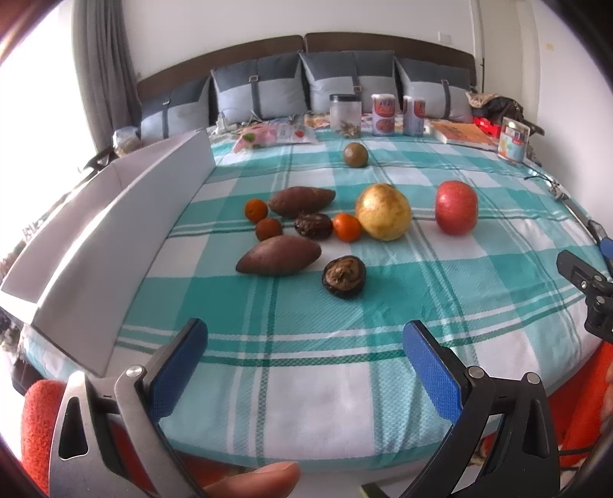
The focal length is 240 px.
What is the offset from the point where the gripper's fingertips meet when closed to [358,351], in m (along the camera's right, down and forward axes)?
(0.043, 0.041, 0.041)

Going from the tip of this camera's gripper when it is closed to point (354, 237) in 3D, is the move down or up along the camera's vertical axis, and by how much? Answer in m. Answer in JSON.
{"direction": "up", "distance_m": 0.053}

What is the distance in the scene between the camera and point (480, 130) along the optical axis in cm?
54.5

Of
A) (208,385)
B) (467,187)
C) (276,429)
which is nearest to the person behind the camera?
(276,429)

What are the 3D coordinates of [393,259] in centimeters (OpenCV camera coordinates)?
(9.5, 0.6, 23.8)

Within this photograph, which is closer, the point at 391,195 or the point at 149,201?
the point at 391,195

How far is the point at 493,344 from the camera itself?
14.9cm

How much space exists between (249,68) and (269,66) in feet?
0.393

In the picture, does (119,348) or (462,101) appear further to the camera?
(462,101)

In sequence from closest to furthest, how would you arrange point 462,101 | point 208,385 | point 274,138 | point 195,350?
point 195,350 → point 208,385 → point 274,138 → point 462,101

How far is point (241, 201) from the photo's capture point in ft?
1.190

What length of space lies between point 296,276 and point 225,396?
13.5cm

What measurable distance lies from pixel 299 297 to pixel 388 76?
1508mm

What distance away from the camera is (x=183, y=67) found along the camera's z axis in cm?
108.8

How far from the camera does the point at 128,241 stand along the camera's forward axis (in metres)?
0.227

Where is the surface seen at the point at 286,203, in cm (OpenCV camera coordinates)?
(-2.3, -6.2, 29.1)

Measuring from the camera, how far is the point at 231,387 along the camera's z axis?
15.8 cm

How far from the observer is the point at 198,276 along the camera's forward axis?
0.823 feet

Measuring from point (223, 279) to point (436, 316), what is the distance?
8.48 inches

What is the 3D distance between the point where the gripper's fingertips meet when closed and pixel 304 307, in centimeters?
8.0

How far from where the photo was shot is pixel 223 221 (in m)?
0.325

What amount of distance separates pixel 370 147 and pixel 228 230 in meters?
0.388

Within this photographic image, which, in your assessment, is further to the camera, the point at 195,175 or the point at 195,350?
the point at 195,175

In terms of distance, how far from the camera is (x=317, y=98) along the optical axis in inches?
46.27

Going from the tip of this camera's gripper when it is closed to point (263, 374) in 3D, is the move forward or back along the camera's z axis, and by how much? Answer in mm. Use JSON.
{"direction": "forward", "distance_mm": 35}

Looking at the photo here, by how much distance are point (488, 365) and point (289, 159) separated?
0.487m

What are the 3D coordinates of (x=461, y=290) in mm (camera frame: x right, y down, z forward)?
(157, 36, 197)
